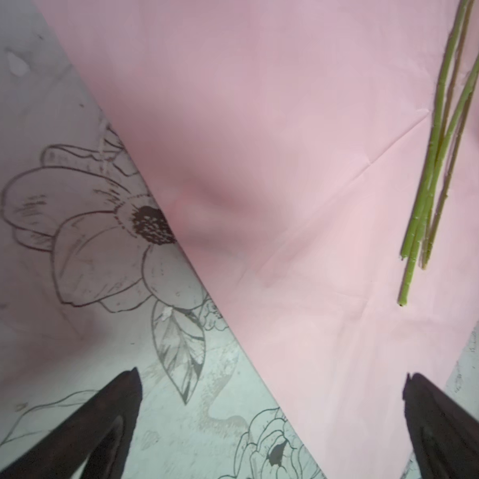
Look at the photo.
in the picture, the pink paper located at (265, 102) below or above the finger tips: above
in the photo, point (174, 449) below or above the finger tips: below
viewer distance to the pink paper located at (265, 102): 13.6 cm
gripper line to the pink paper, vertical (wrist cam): up: 8.2 cm
